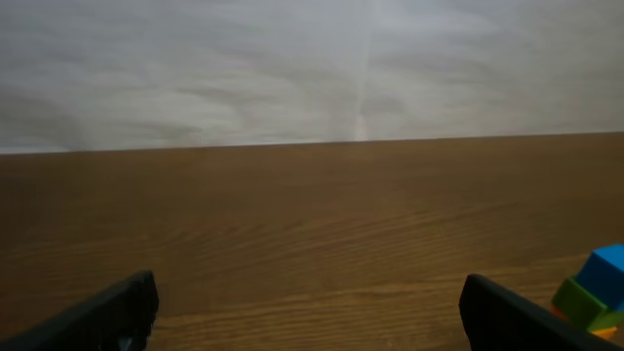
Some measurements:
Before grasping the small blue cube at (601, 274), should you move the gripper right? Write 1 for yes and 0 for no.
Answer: 1
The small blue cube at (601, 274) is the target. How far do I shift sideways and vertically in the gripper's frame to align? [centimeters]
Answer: You'd move 18.9 cm right and 7.6 cm down.
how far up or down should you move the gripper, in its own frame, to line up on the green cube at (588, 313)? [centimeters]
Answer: Move the gripper 10.3 cm down.
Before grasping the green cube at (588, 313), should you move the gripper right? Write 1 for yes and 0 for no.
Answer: 1
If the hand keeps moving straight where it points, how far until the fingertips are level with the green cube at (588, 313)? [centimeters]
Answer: 9.0 cm from the fingertips.
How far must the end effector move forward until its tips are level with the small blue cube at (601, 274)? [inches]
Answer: Around 3.8 in forward.
